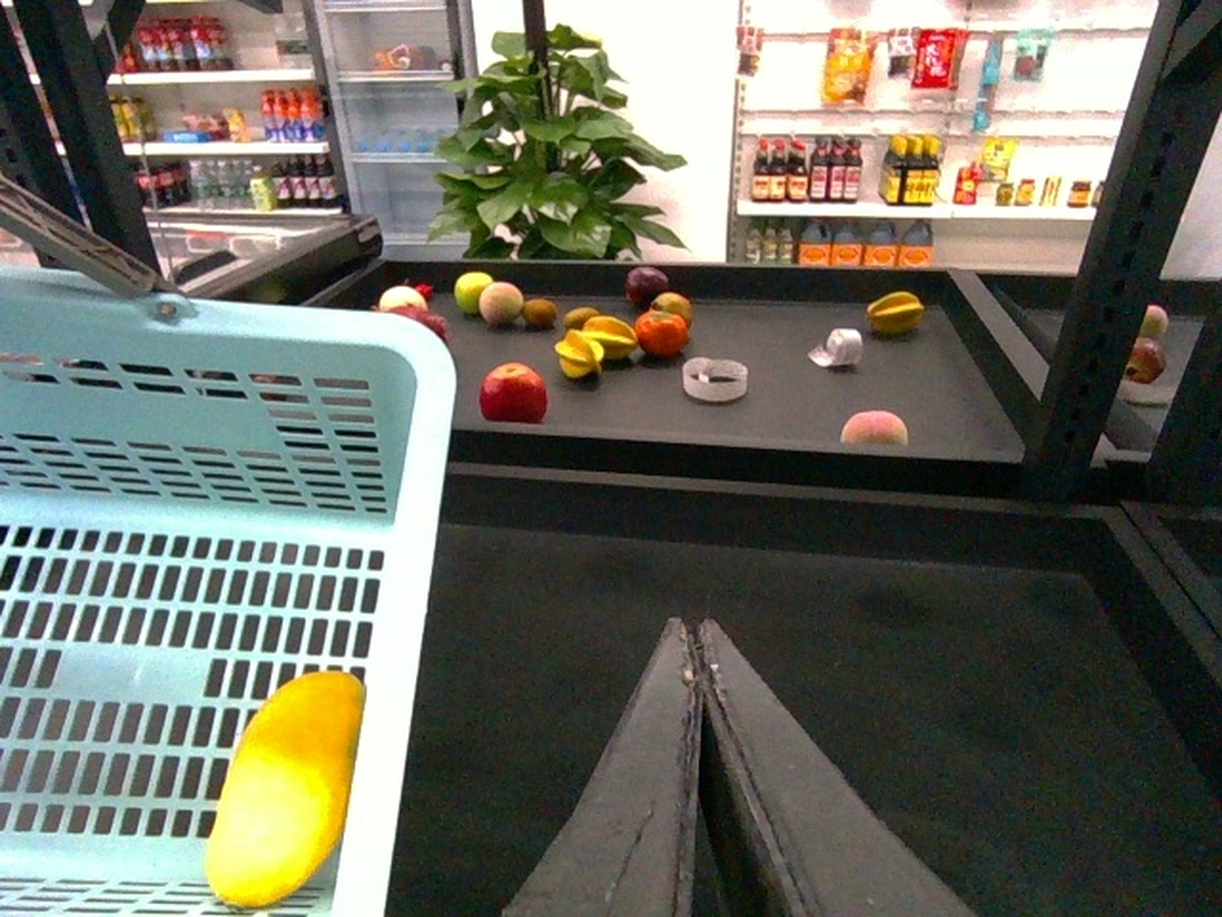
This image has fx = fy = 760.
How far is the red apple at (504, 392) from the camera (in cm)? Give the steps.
Actual span ~ 9.2 cm
Opposite edges: (480, 392), (547, 392)
Span in pixels = 547 - 480 = 67 px
Depth = focal length * actual span / span in pixels = 760 * 9.2 / 67 = 104.4 cm
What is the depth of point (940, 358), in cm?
125.1
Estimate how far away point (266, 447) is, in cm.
41.6
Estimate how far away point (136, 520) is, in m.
0.487
